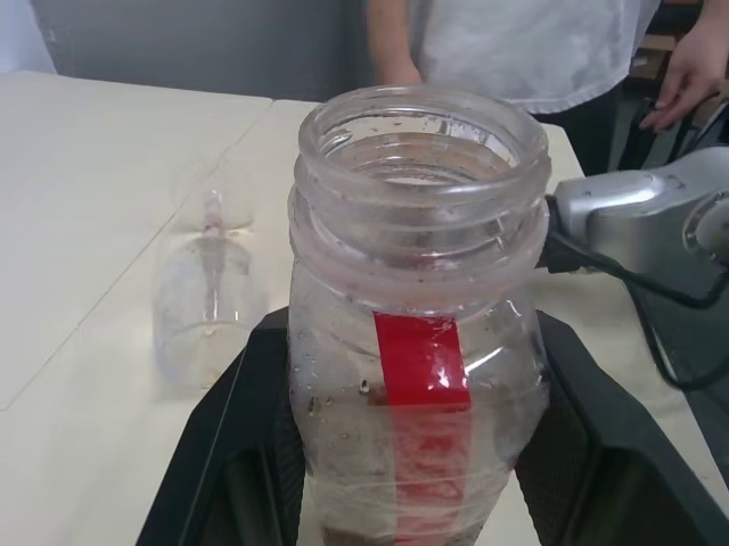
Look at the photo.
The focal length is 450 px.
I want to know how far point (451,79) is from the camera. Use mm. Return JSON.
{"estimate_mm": 714}
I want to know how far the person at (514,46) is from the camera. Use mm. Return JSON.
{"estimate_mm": 678}
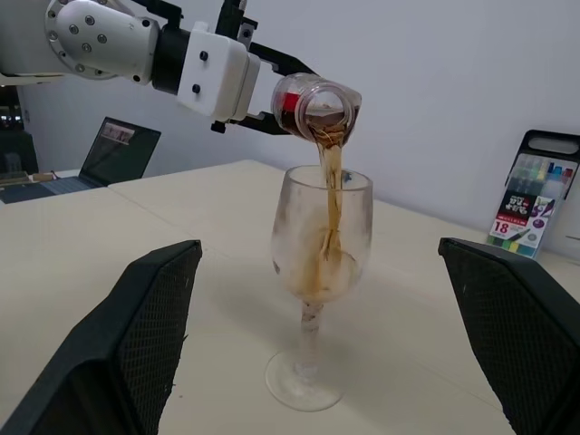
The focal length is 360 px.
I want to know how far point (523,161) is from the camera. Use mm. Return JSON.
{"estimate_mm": 528}
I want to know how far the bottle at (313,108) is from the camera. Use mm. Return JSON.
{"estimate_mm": 227}
